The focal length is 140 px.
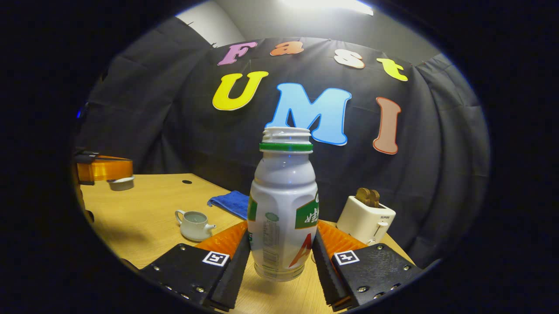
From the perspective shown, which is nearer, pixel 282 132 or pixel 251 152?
pixel 282 132

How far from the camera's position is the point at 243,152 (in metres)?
0.645

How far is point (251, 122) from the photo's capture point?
0.634 metres

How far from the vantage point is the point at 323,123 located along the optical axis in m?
0.547

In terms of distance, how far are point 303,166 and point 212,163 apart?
716 millimetres

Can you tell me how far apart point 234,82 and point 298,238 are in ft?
2.885

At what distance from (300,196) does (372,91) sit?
743 millimetres

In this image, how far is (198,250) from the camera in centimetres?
6.1

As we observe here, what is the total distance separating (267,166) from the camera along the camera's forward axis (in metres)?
0.090

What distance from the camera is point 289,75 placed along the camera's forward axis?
1.963 feet

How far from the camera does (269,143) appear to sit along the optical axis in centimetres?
8.9

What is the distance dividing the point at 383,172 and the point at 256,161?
1.945 feet

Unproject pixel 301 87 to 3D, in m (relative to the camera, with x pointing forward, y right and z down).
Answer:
(0.577, 0.105, -0.398)

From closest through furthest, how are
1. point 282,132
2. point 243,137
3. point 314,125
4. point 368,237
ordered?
1. point 282,132
2. point 368,237
3. point 314,125
4. point 243,137

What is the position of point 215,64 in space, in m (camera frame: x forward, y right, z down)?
(0.684, -0.464, -0.780)

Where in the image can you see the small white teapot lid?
[121, 184]

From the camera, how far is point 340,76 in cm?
54.1

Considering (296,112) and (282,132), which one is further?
(296,112)
